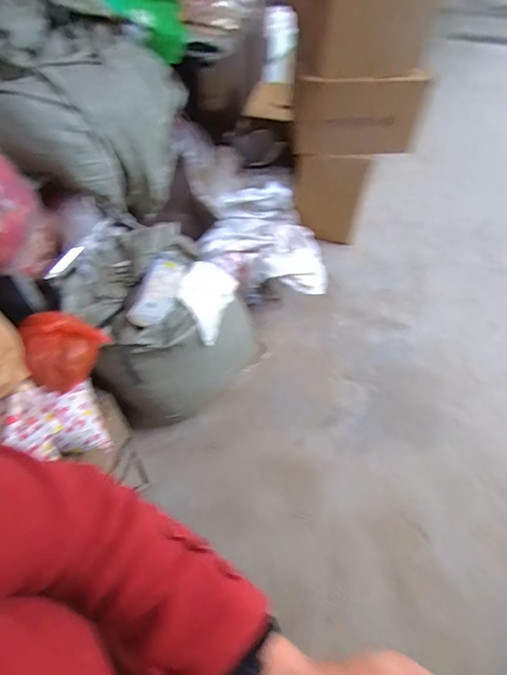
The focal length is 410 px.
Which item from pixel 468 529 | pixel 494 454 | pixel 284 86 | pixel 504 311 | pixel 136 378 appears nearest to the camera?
pixel 136 378

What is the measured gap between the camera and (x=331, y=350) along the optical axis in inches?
65.81

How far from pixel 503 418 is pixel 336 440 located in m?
0.66

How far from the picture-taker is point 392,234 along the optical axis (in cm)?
190.6

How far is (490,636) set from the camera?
3.871 ft

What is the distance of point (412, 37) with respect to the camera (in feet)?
4.51

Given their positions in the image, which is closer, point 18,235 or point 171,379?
point 18,235

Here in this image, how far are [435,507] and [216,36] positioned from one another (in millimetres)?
1699

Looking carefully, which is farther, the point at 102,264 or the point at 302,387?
the point at 302,387

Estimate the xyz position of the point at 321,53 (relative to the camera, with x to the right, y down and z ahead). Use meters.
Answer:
(0.242, -1.017, 1.469)

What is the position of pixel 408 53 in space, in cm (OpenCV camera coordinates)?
(53.0, -97.7, 141.0)

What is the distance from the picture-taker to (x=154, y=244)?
1227mm

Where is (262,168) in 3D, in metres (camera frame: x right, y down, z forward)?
(0.042, -0.761, 1.843)

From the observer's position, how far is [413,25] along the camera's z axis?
1.34 m

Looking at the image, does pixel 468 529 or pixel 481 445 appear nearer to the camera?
pixel 468 529

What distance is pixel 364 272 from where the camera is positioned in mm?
1824

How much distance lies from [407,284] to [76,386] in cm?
140.8

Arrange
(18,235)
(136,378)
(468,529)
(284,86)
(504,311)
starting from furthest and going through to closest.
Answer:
1. (284,86)
2. (504,311)
3. (468,529)
4. (136,378)
5. (18,235)

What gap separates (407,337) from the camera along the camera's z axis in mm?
1694

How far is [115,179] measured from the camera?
1094 mm

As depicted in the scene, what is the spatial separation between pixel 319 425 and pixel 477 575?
64.7cm

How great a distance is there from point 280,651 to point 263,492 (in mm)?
1116

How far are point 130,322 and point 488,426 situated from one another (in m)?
1.33
